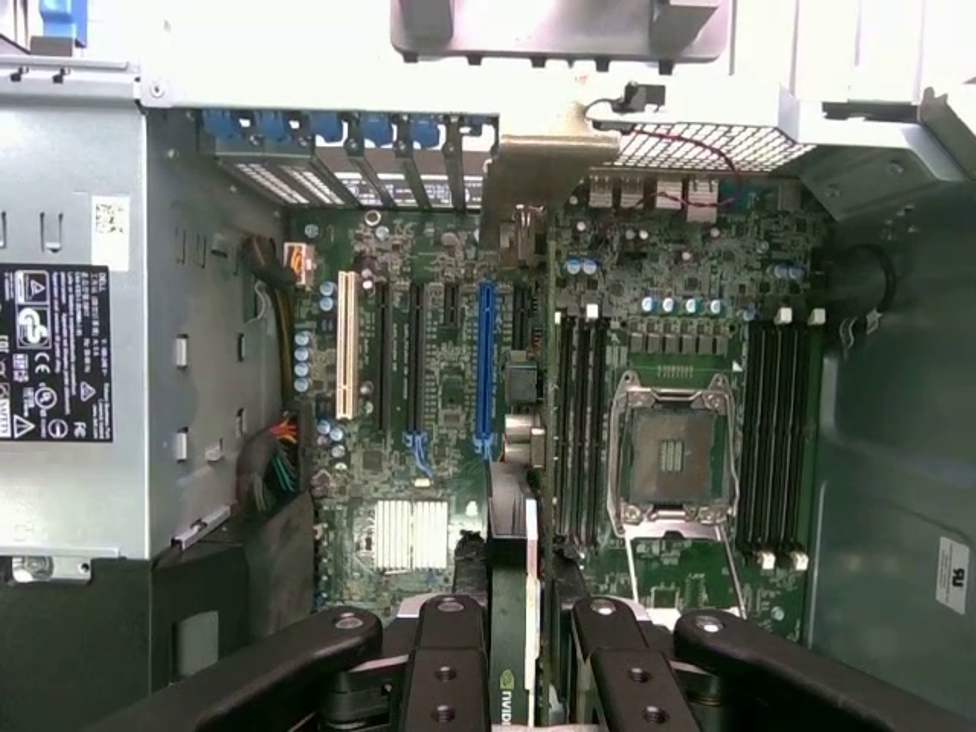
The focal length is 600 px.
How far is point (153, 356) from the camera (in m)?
0.222
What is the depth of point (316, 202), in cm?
33.9
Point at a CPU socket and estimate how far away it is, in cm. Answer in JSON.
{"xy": [673, 479], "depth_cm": 36.9}
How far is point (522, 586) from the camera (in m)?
0.128
